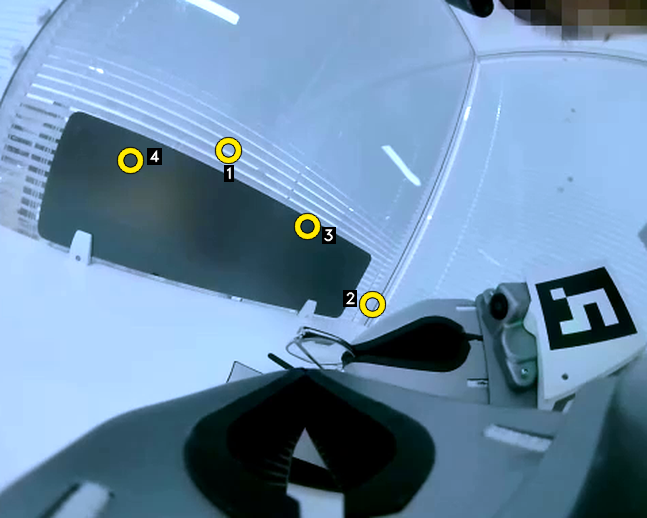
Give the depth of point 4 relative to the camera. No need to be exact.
26 cm
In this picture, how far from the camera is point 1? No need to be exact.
37 cm
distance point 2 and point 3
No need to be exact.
45 cm
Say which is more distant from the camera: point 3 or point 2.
point 2
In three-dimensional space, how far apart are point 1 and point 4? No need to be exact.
19 cm
